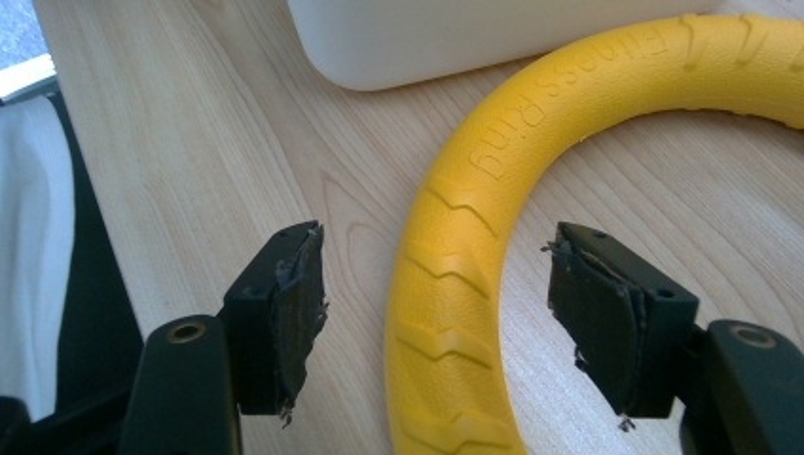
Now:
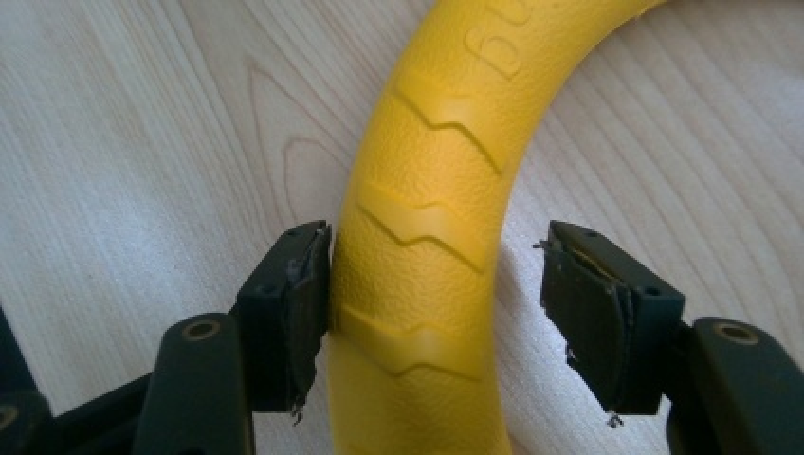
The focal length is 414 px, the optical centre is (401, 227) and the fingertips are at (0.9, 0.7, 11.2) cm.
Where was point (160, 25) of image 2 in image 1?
[265, 152]
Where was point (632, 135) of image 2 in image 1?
[592, 217]
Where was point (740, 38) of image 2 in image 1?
[662, 152]
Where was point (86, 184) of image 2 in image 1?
[209, 257]
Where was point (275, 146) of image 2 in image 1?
[341, 229]
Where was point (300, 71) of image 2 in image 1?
[358, 179]
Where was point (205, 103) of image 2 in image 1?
[293, 201]
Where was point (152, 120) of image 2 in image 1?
[256, 213]
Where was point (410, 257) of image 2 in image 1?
[442, 285]
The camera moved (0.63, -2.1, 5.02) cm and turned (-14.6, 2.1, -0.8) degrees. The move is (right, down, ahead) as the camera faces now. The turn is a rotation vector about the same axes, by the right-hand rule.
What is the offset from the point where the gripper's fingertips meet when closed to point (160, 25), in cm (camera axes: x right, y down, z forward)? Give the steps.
In image 1: (265, 152)
Lens distortion: small
With the camera's turn undone = (265, 152) rotated by (14.6, -2.1, 0.8) degrees = (237, 31)
Disparity in x = 237 − 160 = 77 px
Pixels from centre = 237 − 401 = -164 px
Depth = (focal length × move right − pixels from centre × move ahead) / disparity = (414 × 0.63 − (-164) × 5.02) / 77 = (260.82 − (-823.28)) / 77 = 1084.1 / 77 = 14.1 cm
Right of the camera ≈ -8.4 cm
Down from the camera ≈ -6.9 cm
Offset = (right, down, depth) − fingertips = (-8.4, -6.9, 14.1) − (0.9, 0.7, 11.2) = (-9.3, -7.6, 2.9) cm
Is that point where the fingertips would close? no
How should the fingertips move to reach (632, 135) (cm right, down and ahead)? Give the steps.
In image 1: (592, 217)
Lens distortion: small
With the camera's turn undone = (592, 217) rotated by (14.6, -2.1, 0.8) degrees = (582, 112)
Disparity in x = 582 − 632 = -50 px
Pixels from centre = 582 − 401 = 181 px
Depth = (focal length × move right − pixels from centre × move ahead) / disparity = (414 × 0.63 − 181 × 5.02) / (-50) = (260.82 − 908.62) / (-50) = -647.8 / (-50) = 13.0 cm
Right of the camera = (x − centre x) × depth / focal length = (632 − 401) × 13.0 / 414 = 7.3 cm
Down from the camera = (y − centre y) × depth / focal length = (135 − 227) × 13.0 / 414 = -2.9 cm
Offset = (right, down, depth) − fingertips = (7.3, -2.9, 13.0) − (0.9, 0.7, 11.2) = (6.4, -3.6, 1.8) cm
Is that point where the fingertips would close? no
